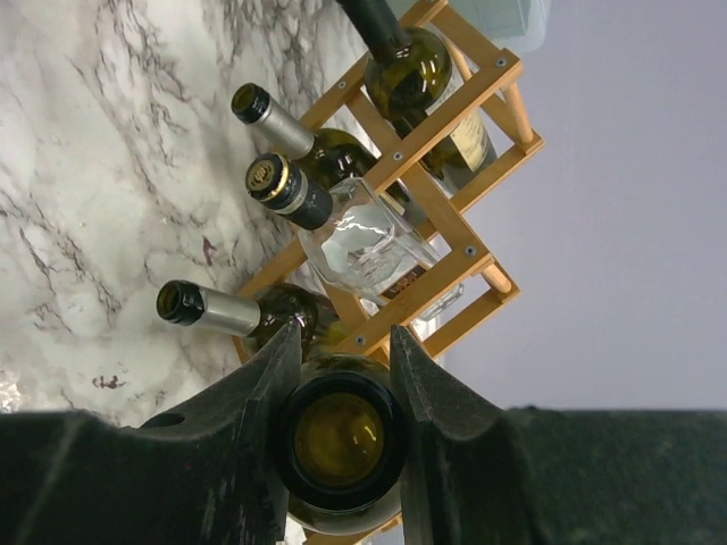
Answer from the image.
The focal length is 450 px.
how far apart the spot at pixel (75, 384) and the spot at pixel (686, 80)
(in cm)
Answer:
roughly 77.1 cm
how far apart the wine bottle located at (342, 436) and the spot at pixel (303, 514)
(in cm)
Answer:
roughly 2.5 cm
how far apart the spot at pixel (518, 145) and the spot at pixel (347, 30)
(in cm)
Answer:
roughly 27.4 cm
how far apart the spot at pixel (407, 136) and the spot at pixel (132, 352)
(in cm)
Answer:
roughly 27.7 cm
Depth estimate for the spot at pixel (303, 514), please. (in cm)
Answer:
That's 11.1 cm.
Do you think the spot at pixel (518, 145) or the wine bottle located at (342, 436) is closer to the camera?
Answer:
The wine bottle located at (342, 436) is nearer the lens.
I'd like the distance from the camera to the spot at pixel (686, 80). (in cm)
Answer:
That's 58.9 cm.
